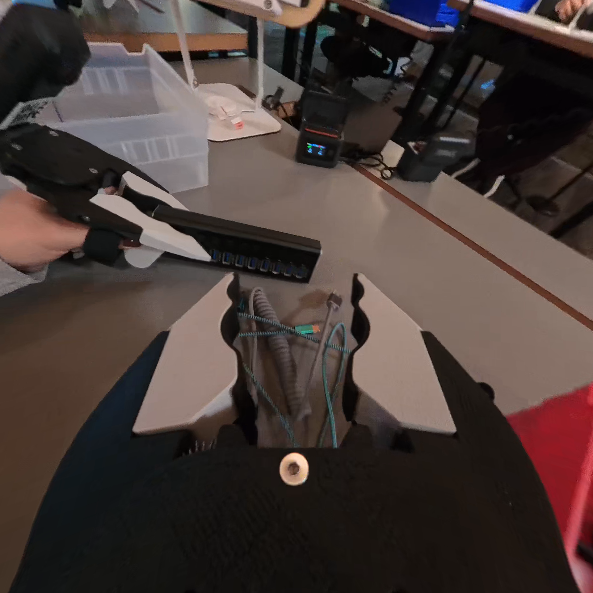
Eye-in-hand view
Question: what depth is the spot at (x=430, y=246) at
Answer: 15 inches.

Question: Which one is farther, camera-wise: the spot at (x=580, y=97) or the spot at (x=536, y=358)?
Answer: The spot at (x=580, y=97).

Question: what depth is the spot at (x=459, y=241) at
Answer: 16 inches.

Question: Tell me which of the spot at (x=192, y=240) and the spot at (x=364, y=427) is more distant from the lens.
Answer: The spot at (x=192, y=240).

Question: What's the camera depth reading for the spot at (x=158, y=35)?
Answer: 22 inches.

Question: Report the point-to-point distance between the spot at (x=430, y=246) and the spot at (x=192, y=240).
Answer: 13 inches.

